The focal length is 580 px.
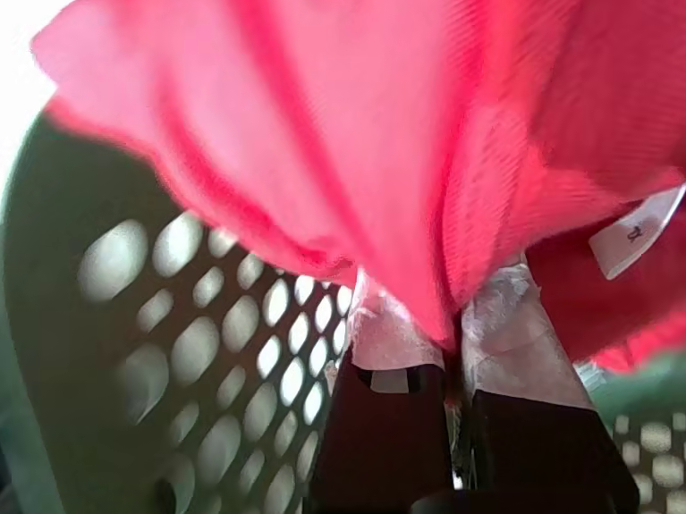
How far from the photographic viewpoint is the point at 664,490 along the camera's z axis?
0.340 m

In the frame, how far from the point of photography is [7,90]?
0.503 metres

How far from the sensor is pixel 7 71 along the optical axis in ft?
1.637

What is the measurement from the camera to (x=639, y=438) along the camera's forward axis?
0.376 meters

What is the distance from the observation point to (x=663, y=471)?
35.1 centimetres

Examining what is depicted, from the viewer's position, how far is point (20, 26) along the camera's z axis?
0.487m

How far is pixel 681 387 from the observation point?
1.314 feet
